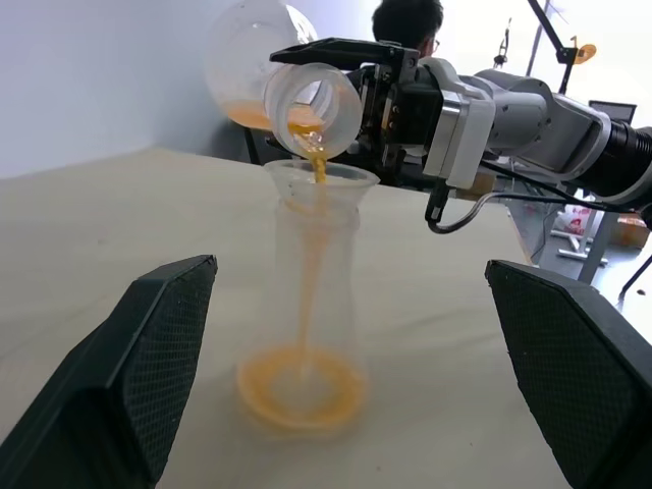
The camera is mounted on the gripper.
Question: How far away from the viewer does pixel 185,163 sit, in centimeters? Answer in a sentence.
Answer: The camera sees pixel 185,163 at a depth of 81.8 centimeters.

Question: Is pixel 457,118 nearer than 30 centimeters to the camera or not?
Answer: yep

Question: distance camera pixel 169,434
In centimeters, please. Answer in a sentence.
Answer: Pixel 169,434 appears at a camera distance of 7.2 centimeters.

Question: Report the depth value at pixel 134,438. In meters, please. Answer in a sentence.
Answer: From the lens, pixel 134,438 is about 0.061 meters away.

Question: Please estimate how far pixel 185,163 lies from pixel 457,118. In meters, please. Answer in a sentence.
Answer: distance from pixel 185,163 to pixel 457,118 is roughly 0.718 meters

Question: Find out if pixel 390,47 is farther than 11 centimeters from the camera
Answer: yep

